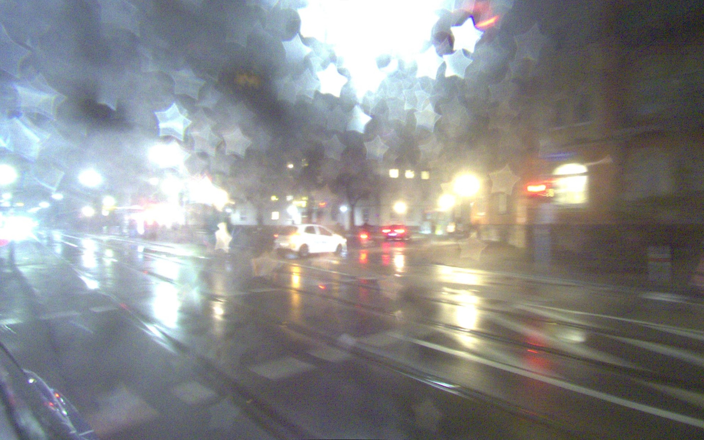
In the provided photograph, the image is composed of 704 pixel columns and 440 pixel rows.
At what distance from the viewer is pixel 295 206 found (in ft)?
212

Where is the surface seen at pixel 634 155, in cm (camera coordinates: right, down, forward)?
(1307, -279, 1660)

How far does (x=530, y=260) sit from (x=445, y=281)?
21.9 feet

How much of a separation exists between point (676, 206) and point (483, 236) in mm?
18220

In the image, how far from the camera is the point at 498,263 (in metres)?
13.9

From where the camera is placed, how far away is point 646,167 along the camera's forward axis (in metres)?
16.4

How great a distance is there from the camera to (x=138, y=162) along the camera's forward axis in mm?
66042

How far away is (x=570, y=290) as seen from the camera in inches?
324

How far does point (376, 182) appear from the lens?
54.5 m

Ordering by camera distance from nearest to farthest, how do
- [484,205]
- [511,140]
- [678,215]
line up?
[678,215] → [511,140] → [484,205]

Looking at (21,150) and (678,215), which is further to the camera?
(678,215)

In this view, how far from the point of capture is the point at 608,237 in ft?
45.6

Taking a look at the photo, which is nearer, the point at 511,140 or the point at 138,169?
the point at 511,140

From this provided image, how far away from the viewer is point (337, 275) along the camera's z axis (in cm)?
1013

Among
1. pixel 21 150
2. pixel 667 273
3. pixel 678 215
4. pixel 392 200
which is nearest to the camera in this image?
pixel 667 273

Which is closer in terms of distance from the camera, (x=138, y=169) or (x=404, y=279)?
(x=404, y=279)

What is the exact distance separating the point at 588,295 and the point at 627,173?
12313 millimetres

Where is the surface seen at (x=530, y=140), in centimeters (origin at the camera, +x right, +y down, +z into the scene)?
(992, -407, 1972)

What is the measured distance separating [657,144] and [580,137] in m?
3.03

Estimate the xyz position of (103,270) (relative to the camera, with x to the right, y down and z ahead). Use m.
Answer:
(-7.46, 1.53, 11.26)

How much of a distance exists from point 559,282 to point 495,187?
21269mm

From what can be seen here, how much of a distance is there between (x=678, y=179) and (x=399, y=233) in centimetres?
1839

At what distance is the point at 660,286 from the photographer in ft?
29.9
